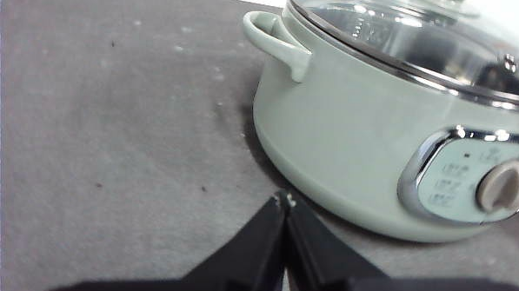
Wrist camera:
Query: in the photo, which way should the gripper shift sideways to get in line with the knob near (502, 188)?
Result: right
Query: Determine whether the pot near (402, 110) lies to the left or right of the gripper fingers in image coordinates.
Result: right
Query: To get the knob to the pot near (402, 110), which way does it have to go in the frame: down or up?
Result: up
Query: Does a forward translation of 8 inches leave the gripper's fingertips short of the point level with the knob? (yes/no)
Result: no
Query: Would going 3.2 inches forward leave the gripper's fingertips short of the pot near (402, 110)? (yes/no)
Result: yes
